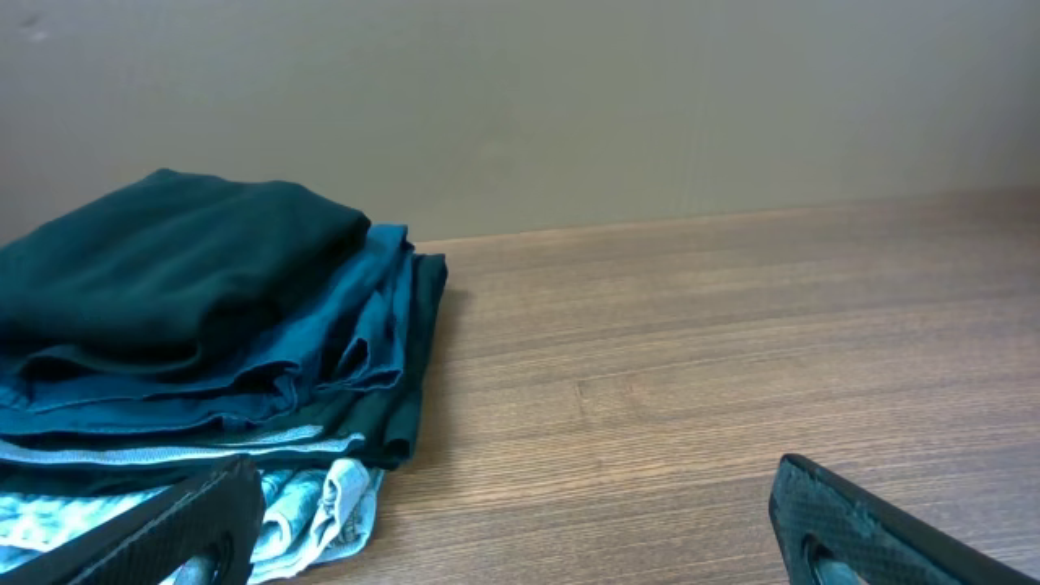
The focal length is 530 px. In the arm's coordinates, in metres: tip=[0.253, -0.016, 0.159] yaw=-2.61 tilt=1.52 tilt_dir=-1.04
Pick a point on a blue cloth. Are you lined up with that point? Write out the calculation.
Blue cloth: at (351, 322)
Spot straight below the gripper: below the picture
Gap right in the picture ≈ -0.109 m
Gap up in the picture ≈ 0.210 m
Picture right, in the arm's axes = (cos(yaw), sin(yaw)) = (cos(-2.61), sin(-2.61)) = (-0.862, -0.507)
Picture up, in the arm's axes = (-sin(yaw), cos(yaw)) = (0.507, -0.862)
Move = gap right * picture right + gap up * picture up = -0.109 * (-0.862, -0.507) + 0.210 * (0.507, -0.862) = (0.200, -0.126) m
New position = tip + move = (0.253, -0.016) + (0.200, -0.126) = (0.453, -0.142) m
Length of the move = sqrt(0.200^2 + (-0.126)^2) = 0.236 m
Lined up (within 0.02 m)? 0.236 >= 0.02, so no
